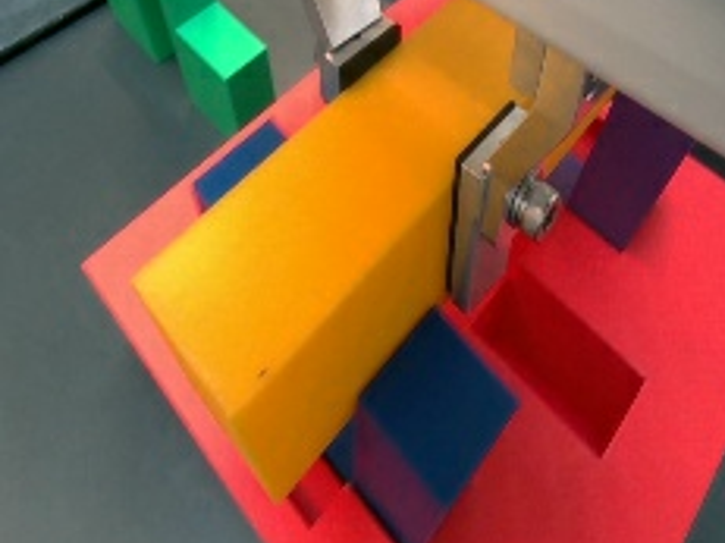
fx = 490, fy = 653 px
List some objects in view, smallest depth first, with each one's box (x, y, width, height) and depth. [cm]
- blue block: [195, 122, 91, 88], 15.8 cm
- purple block: [568, 94, 126, 157], 18.4 cm
- green block: [176, 3, 97, 132], 27.4 cm

